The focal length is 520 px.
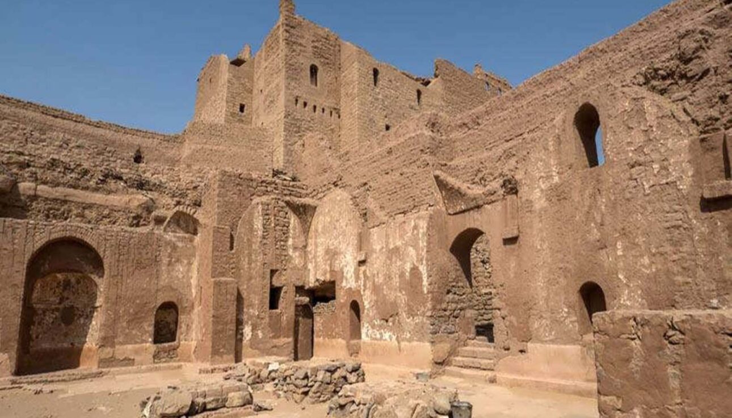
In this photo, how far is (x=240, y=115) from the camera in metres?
24.8

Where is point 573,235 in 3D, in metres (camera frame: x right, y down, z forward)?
(3.27, 0.42, 8.16)

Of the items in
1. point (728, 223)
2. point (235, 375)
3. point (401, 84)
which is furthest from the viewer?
point (401, 84)

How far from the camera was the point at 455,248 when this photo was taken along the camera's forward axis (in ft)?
34.4

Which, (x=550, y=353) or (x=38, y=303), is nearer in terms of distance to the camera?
(x=550, y=353)

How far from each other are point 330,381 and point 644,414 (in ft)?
19.2

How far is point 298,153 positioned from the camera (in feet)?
56.6

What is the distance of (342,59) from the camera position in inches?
953

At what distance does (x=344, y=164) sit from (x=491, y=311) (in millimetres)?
5580

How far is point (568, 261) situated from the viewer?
8.17m

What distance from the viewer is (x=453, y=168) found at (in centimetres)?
1080

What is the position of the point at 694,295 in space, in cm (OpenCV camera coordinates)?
(413, 109, 652)

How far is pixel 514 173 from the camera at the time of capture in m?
9.30

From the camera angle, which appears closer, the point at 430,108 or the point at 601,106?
the point at 601,106

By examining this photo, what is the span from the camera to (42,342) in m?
12.2

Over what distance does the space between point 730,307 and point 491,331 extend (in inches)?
338

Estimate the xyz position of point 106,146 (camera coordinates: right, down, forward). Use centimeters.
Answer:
(-923, -224, 1841)

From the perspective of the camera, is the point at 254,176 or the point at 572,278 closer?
the point at 572,278

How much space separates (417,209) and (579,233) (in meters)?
3.69

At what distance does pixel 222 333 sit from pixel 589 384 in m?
8.46

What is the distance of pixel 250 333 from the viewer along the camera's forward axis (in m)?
13.1

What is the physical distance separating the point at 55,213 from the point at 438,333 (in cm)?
974

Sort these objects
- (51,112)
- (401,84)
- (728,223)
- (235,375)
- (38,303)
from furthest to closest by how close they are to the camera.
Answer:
(401,84), (51,112), (38,303), (235,375), (728,223)
